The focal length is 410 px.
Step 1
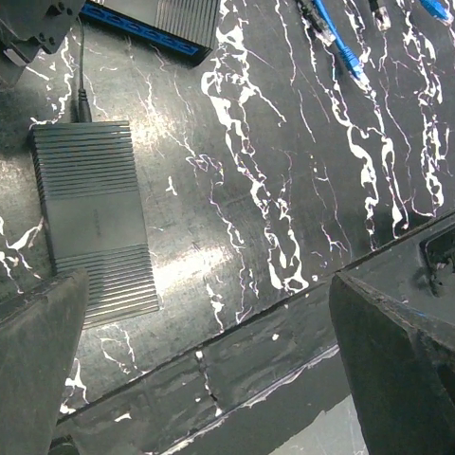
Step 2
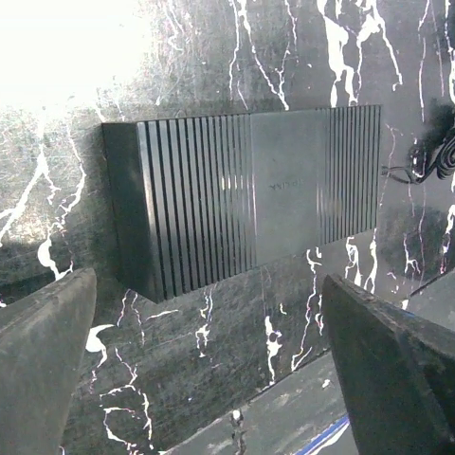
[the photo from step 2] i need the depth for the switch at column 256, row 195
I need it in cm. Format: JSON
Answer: {"result_cm": 17.1}
